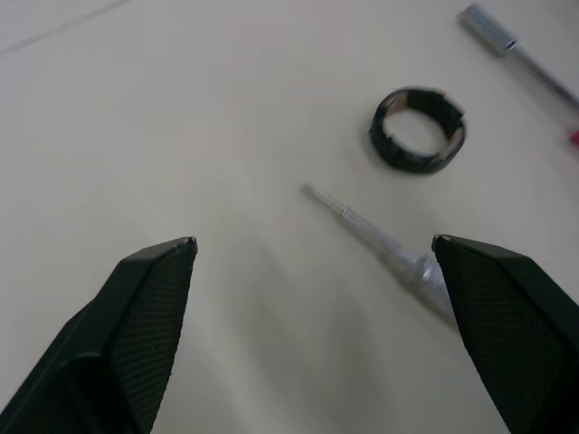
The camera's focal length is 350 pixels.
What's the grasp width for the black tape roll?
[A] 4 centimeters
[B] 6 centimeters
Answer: A
